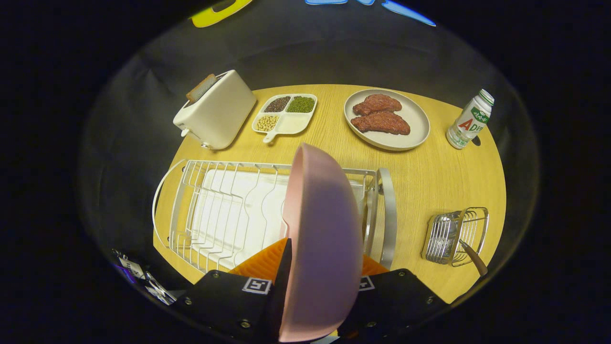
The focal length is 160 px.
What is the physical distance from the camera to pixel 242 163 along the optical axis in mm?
244

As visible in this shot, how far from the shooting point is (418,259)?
185 millimetres

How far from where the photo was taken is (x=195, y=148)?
420 millimetres

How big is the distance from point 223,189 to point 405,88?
23.00 inches

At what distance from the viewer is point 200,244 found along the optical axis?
27.3 cm

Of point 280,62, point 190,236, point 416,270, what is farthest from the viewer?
point 280,62

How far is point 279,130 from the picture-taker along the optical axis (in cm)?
33.7

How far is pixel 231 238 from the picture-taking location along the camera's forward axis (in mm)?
266

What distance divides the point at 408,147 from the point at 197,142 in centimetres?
60.9

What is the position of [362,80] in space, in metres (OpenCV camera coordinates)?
(0.154, -0.334, 0.357)

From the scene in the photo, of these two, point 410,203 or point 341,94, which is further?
point 341,94

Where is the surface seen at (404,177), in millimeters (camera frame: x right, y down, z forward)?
(173, -2, 251)

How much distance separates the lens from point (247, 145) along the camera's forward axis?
0.357 meters

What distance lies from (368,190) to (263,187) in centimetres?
19.0

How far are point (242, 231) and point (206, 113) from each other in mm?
293

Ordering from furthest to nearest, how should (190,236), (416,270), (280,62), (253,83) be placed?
(253,83)
(280,62)
(190,236)
(416,270)

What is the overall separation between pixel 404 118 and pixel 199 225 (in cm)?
55.8

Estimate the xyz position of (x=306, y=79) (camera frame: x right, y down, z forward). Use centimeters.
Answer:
(-1.2, -35.9, 40.0)

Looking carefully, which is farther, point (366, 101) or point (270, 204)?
point (366, 101)

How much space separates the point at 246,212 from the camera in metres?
0.279

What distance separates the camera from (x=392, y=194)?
0.477ft

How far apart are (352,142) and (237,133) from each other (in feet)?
1.000

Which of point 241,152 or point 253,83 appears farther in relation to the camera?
point 253,83
